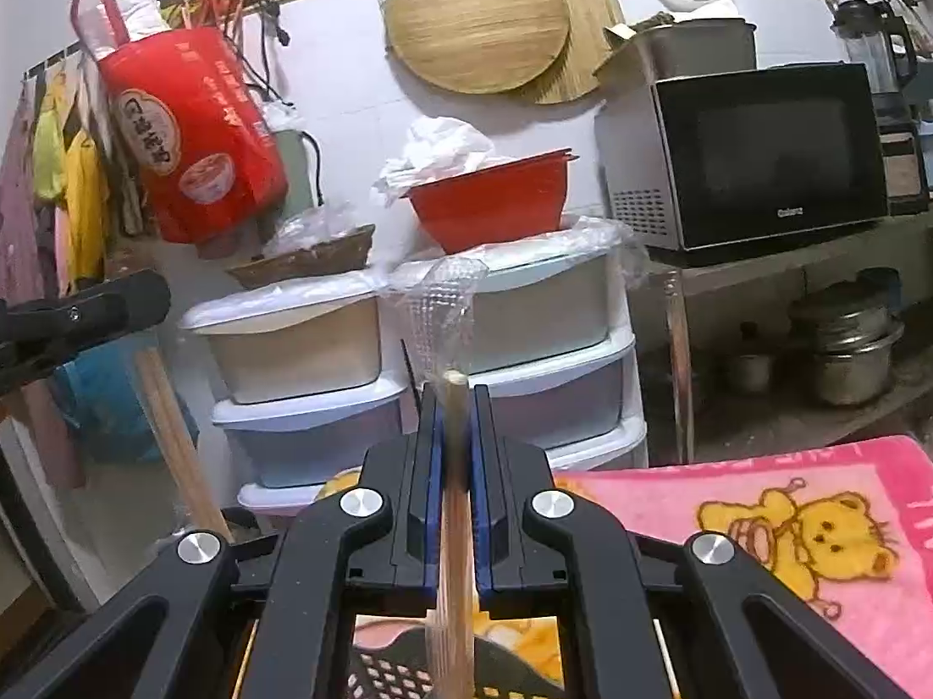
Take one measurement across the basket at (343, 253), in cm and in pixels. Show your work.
Real size ≈ 22.7 cm
Edges: (241, 284), (372, 244)
Apparent size = √((372 − 241)² + (284 − 244)²) = 137 px
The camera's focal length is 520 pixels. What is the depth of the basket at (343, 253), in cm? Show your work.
Depth = focal length × real size / apparent size = 520 × 22.7 / 137 = 86.2 cm
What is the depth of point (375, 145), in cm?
105.4
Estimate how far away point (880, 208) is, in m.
0.626
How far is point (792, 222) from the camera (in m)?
0.672
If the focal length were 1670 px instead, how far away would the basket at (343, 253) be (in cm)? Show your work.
Depth = focal length × real size / apparent size = 1670 × 22.7 / 137 = 276.7 cm
